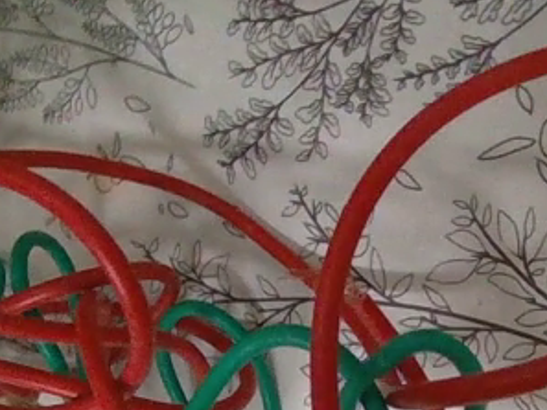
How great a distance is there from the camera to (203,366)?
5.79 inches

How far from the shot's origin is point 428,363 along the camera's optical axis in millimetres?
126

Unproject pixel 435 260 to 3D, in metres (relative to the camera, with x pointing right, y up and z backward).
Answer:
(0.029, -0.010, -0.125)

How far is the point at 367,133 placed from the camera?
0.426 ft

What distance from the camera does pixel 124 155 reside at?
158mm

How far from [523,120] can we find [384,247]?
0.107 ft

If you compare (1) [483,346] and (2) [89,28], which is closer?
(1) [483,346]

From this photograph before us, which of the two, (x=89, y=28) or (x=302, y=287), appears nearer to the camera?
(x=302, y=287)

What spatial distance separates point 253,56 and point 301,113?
0.015 metres

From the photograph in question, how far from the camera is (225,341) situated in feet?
0.474

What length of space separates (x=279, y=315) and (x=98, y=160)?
1.94 inches

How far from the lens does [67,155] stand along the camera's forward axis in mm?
153

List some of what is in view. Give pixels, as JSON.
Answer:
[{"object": "red cable", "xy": [343, 317]}]

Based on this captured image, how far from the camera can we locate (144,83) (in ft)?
0.505

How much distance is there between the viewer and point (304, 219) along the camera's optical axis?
13.7 cm

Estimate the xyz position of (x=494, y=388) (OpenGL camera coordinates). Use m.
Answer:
(0.027, -0.023, -0.086)

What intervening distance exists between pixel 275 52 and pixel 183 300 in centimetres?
5.1

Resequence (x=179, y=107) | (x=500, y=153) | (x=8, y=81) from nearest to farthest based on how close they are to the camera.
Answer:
(x=500, y=153), (x=179, y=107), (x=8, y=81)
